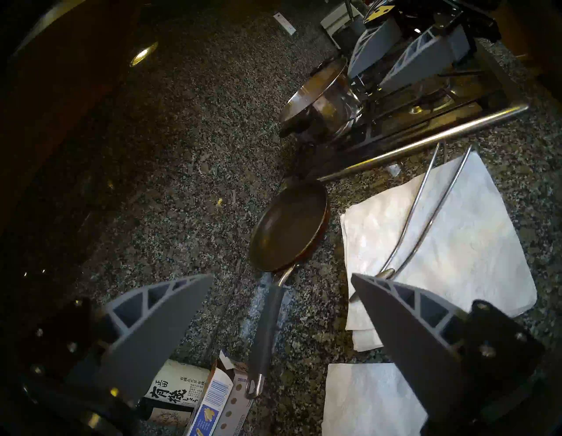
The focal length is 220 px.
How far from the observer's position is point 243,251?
0.523 m

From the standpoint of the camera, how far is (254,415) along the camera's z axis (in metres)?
0.263

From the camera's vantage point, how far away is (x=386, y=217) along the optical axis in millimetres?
241

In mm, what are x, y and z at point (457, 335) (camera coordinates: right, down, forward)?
(54, 35, 54)

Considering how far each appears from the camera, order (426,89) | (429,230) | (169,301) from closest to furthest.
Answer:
(169,301), (429,230), (426,89)

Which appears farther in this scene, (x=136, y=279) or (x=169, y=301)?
(x=136, y=279)

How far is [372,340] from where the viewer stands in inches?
7.21

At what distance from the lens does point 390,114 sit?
379 millimetres

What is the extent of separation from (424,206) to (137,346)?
25.7cm

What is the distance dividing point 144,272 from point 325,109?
1.540 feet

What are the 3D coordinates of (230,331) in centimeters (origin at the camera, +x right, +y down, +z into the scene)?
(-10.1, 22.7, 41.6)

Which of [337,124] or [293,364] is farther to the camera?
[337,124]

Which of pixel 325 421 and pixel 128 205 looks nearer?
pixel 325 421

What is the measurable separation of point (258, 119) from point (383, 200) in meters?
0.495

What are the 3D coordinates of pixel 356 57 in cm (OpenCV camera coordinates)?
(7.9, -16.7, 19.9)

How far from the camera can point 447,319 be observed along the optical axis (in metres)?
0.061

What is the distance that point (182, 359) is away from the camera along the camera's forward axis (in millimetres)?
392

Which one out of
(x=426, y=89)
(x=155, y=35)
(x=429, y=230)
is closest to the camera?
(x=429, y=230)

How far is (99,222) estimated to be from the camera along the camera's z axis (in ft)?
1.115

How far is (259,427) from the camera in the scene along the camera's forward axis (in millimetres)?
246

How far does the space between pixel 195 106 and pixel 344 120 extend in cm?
35.5

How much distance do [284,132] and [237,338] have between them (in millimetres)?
406

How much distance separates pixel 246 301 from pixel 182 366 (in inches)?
6.53
